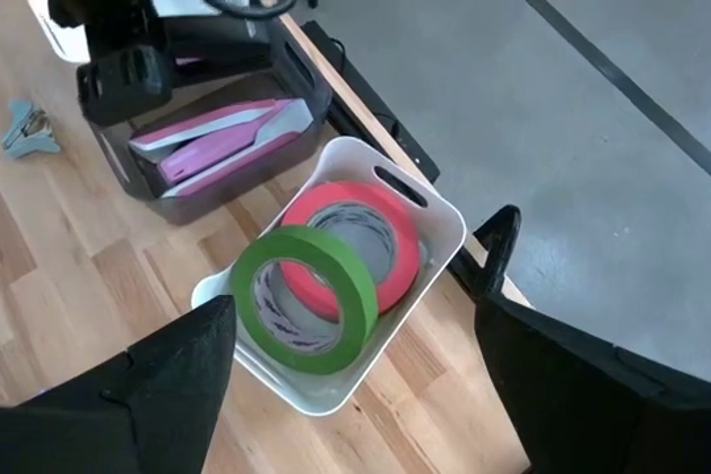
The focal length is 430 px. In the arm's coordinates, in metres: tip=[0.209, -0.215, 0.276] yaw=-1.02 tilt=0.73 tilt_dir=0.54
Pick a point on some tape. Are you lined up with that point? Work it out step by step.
Tape: pixel (316, 350)
Going straight down, the gripper lands at: (332, 374)
Error right in the picture ≈ -0.012 m
Error up in the picture ≈ 0.018 m
Picture right, in the arm's axes = (cos(yaw), sin(yaw)) = (cos(-1.02), sin(-1.02)) = (0.523, -0.852)
Picture up, in the arm's axes = (-sin(yaw), cos(yaw)) = (0.852, 0.523)
Move = error right · picture right + error up · picture up = -0.012 · (0.523, -0.852) + 0.018 · (0.852, 0.523) = (0.009, 0.020) m
Target = tip + move = (0.209, -0.215) + (0.009, 0.020) = (0.218, -0.195) m
Distance to move = √(0.009² + 0.020²) = 0.022 m
Lined up (within 0.02 m)? 0.022 ≥ 0.02, so no
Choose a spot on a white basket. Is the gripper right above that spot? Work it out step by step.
White basket: pixel (316, 394)
Going straight down, the gripper lands at: (332, 374)
Error right in the picture ≈ -0.013 m
Error up in the picture ≈ -0.015 m
Picture right, in the arm's axes = (cos(yaw), sin(yaw)) = (cos(-1.02), sin(-1.02)) = (0.523, -0.852)
Picture up, in the arm's axes = (-sin(yaw), cos(yaw)) = (0.852, 0.523)
Move = error right · picture right + error up · picture up = -0.013 · (0.523, -0.852) + (-0.015) · (0.852, 0.523) = (-0.020, 0.003) m
Target = tip + move = (0.209, -0.215) + (-0.020, 0.003) = (0.189, -0.212) m
Distance to move = √((-0.020)² + 0.003²) = 0.02022 m
Lined up (within 0.02 m)? 0.02022 ≥ 0.02, so no
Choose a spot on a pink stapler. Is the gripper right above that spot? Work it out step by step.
Pink stapler: pixel (242, 131)
Going straight down, the gripper lands at: (332, 374)
Error right in the picture ≈ -0.086 m
Error up in the picture ≈ 0.225 m
Picture right, in the arm's axes = (cos(yaw), sin(yaw)) = (cos(-1.02), sin(-1.02)) = (0.523, -0.852)
Picture up, in the arm's axes = (-sin(yaw), cos(yaw)) = (0.852, 0.523)
Move = error right · picture right + error up · picture up = -0.086 · (0.523, -0.852) + 0.225 · (0.852, 0.523) = (0.147, 0.191) m
Target = tip + move = (0.209, -0.215) + (0.147, 0.191) = (0.356, -0.024) m
Distance to move = √(0.147² + 0.191²) = 0.241 m
Lined up (within 0.02 m)? 0.241 ≥ 0.02, so no
